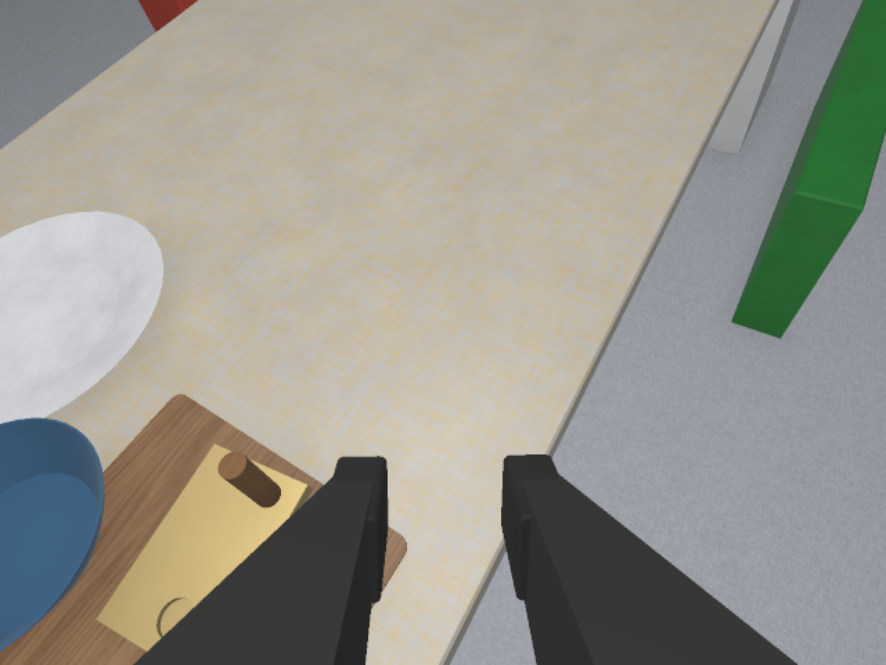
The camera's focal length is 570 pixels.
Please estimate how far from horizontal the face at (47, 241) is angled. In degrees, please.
20
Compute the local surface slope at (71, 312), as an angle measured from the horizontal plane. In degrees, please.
0
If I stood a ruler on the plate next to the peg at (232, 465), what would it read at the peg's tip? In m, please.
0.058
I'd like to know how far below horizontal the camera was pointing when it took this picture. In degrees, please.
56
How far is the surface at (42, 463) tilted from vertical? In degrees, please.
38
